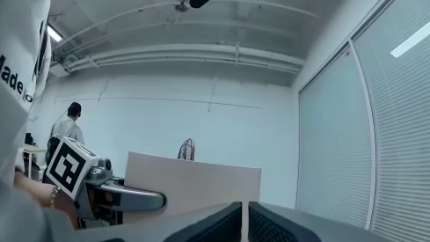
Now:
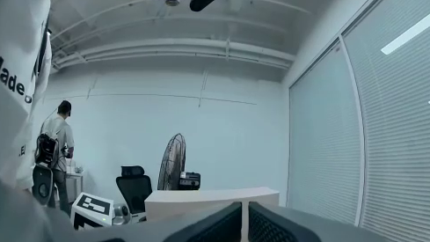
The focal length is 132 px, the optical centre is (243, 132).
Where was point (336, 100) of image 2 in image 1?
[347, 106]
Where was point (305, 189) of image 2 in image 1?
[314, 196]
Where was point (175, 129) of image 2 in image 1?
[185, 134]
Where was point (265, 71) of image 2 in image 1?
[274, 76]
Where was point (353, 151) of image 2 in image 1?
[364, 158]
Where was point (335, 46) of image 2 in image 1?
[345, 50]
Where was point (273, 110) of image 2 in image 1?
[283, 115]
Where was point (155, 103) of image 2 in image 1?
[165, 107]
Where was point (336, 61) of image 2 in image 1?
[346, 65]
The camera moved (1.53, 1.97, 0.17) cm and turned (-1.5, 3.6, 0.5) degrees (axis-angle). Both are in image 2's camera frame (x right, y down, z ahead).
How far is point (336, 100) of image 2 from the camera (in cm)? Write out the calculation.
Same point in image 1: (347, 106)
Lens distortion: too large to triangulate
Depth ~ 108.6 cm
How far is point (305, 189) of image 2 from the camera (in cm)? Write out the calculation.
Same point in image 1: (314, 196)
Lens distortion: too large to triangulate
Depth ~ 140.7 cm
